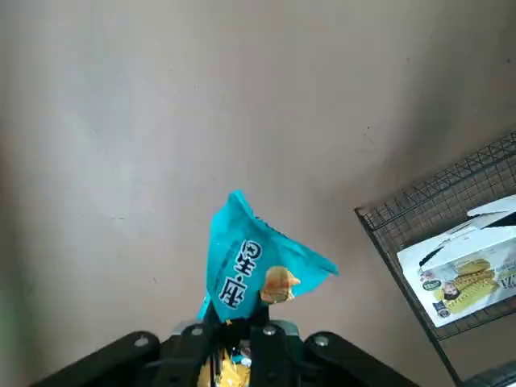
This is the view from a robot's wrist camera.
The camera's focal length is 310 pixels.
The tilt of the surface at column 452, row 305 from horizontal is 10°.
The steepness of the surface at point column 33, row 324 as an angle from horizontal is 0°.
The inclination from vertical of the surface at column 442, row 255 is 17°.
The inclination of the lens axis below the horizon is 72°.
